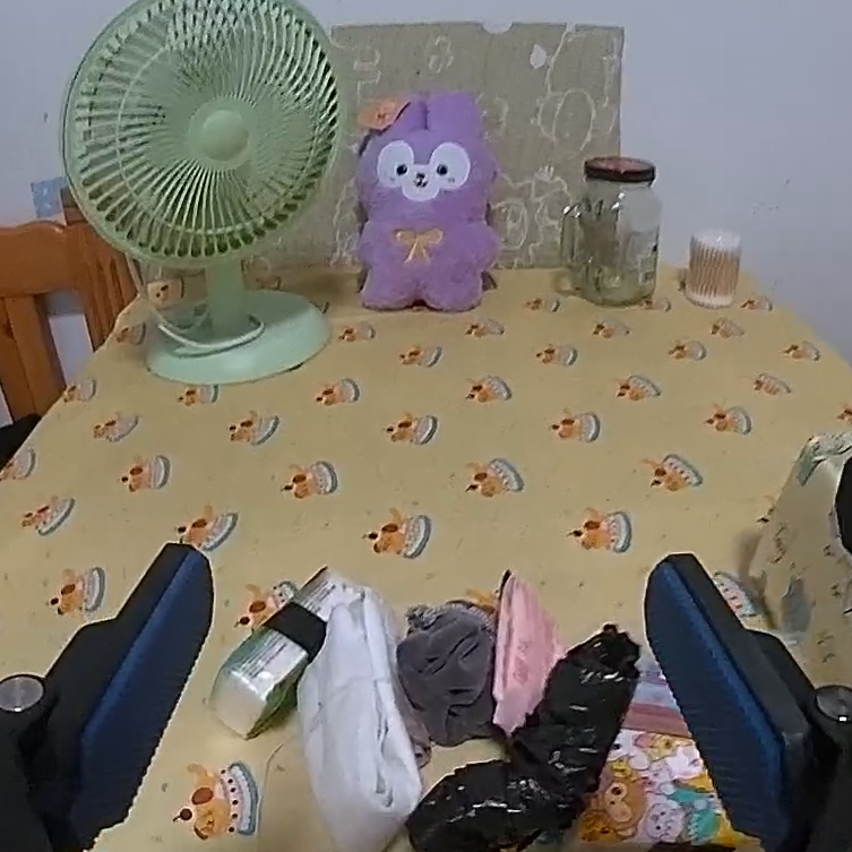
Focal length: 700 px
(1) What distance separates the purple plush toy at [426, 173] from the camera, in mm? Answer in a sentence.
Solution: Measured from the camera, the purple plush toy at [426, 173] is 660 mm away.
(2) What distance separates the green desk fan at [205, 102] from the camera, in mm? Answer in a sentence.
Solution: Measured from the camera, the green desk fan at [205, 102] is 441 mm away.
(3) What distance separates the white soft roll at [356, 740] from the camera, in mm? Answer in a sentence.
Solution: Measured from the camera, the white soft roll at [356, 740] is 206 mm away.
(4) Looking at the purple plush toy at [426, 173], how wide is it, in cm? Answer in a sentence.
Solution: Measured across, the purple plush toy at [426, 173] comes to 12.5 cm.
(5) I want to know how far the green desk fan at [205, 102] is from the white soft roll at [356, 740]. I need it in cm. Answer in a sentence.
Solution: From the green desk fan at [205, 102] to the white soft roll at [356, 740] it is 40.8 cm.
